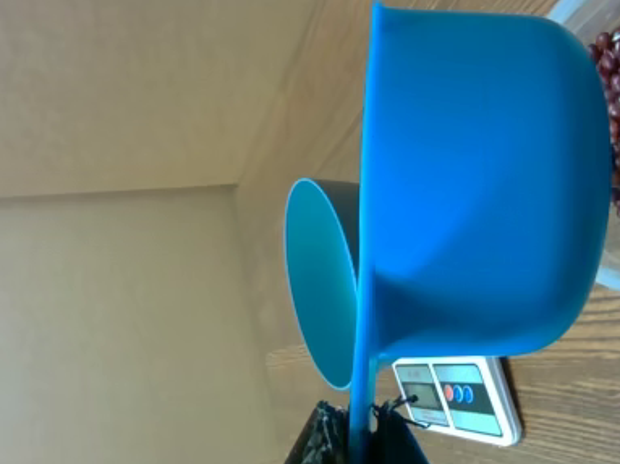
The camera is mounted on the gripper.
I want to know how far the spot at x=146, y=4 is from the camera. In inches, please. 22.7 inches
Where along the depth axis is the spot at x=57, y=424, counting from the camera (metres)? 1.032 metres
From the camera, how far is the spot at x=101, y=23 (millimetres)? 598 millimetres
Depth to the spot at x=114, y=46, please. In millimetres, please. 638 millimetres
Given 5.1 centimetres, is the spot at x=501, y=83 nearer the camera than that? nope
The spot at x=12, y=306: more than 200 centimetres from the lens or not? nope
